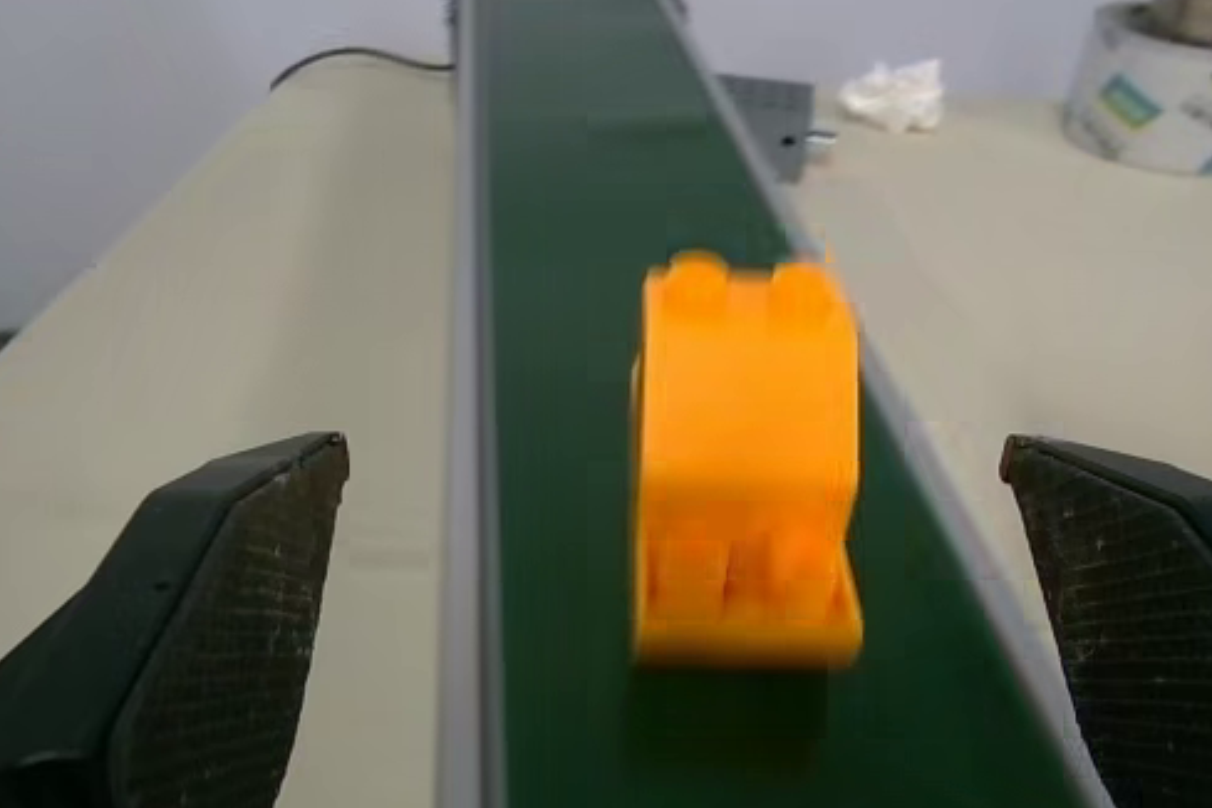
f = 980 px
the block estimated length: 2.0 inches.
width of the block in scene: 1.1 inches.
